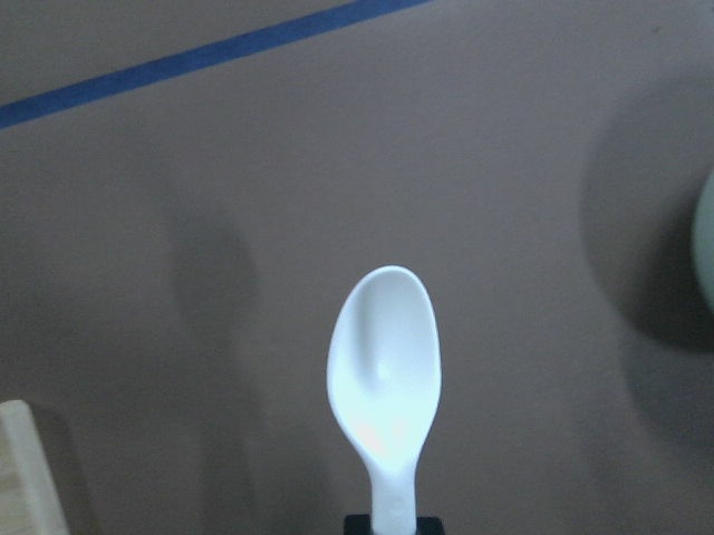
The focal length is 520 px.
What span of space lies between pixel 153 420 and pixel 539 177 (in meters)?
0.226

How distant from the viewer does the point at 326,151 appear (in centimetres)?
25.6

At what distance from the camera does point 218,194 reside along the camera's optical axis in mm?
251

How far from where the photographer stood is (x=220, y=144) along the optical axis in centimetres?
25.2

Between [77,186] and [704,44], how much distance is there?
328 mm

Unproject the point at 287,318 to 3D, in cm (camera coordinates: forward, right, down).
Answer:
(25.4, -3.4, 2.3)

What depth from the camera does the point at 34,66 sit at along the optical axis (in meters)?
0.246

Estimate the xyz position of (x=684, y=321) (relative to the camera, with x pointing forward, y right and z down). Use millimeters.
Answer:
(278, 175, 27)

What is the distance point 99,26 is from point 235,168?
0.094 metres

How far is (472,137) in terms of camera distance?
0.261 meters

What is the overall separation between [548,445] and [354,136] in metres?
0.186

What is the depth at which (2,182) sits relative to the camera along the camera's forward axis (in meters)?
0.242

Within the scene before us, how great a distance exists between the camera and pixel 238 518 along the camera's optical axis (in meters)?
0.252

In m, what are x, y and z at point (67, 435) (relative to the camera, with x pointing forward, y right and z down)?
(0.246, -0.138, 0.078)

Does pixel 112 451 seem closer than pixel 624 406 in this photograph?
Yes

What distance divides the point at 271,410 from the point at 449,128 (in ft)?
0.541

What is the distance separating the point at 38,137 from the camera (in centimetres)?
24.4

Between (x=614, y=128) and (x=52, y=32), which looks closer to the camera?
(x=52, y=32)

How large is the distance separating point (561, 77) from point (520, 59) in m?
0.023

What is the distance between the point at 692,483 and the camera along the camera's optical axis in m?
0.277
